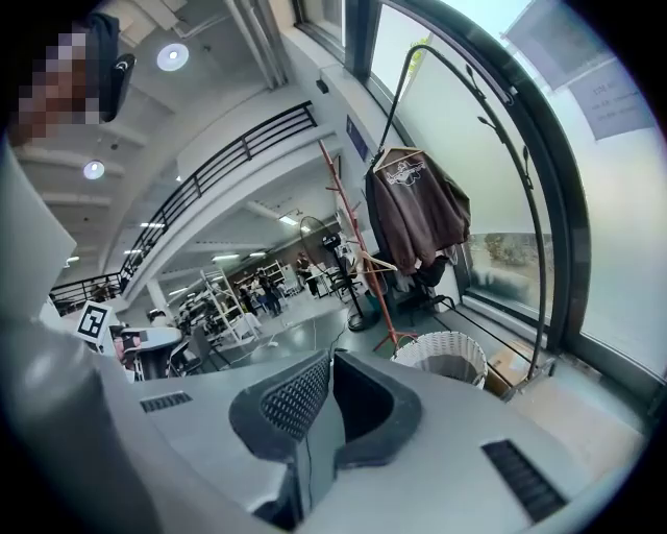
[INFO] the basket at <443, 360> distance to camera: 2.0 ft.
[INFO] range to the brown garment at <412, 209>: 2.8 ft.
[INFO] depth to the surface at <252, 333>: 10.7 ft.
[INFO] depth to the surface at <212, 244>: 12.1 ft.
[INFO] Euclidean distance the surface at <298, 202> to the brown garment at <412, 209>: 12.6 ft.
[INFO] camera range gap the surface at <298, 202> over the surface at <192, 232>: 5.6 ft.
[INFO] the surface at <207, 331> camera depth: 9.1 ft.
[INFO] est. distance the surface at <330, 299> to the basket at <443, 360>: 11.8 ft.
